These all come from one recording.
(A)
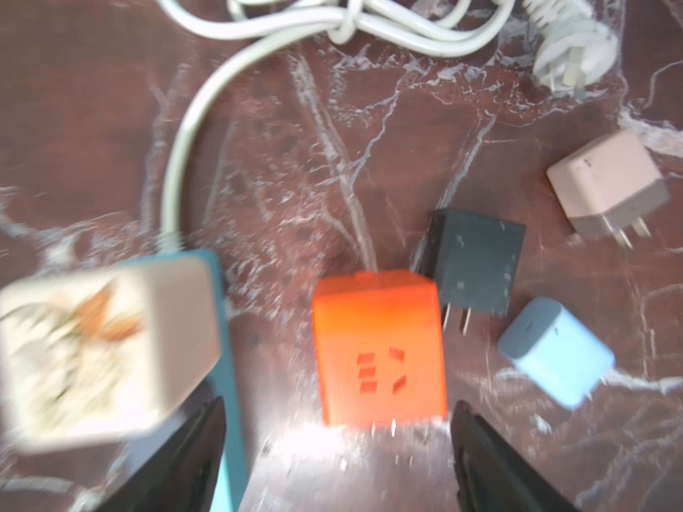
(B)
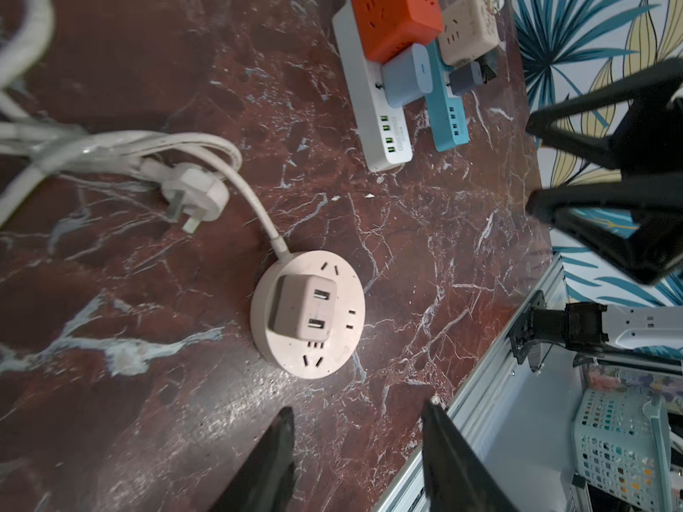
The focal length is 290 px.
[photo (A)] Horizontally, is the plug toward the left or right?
Right.
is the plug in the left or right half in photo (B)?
Left.
